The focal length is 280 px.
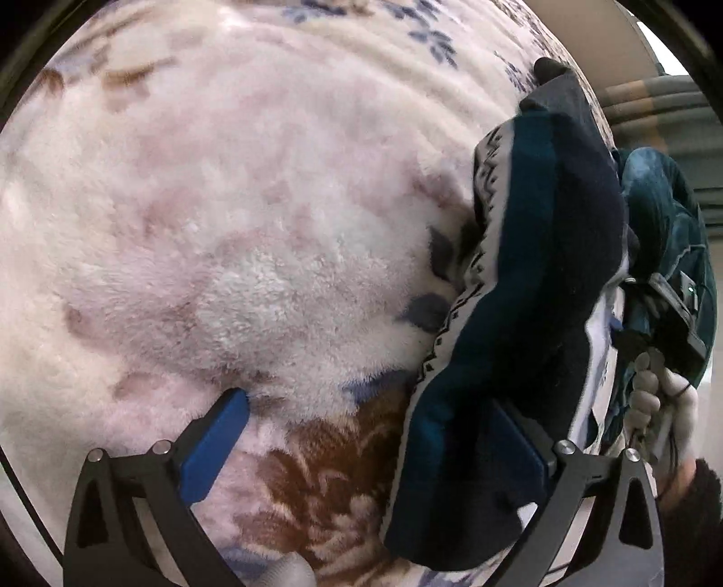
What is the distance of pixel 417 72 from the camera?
0.417ft

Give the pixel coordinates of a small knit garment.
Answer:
[519,316]

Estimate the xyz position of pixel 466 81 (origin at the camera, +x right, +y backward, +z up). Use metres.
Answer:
(0.080, -0.156, 0.176)

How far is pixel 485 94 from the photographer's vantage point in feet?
0.549

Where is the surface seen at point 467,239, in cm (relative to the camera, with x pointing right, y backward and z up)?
(5.4, -13.8, 3.4)

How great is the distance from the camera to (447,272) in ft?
0.425

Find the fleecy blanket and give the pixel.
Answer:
(225, 225)

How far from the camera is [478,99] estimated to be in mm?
160

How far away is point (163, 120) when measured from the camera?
0.227ft

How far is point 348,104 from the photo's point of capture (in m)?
0.109

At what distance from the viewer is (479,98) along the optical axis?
161 millimetres

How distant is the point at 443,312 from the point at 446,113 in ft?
0.417

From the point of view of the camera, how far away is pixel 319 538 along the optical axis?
0.295 ft
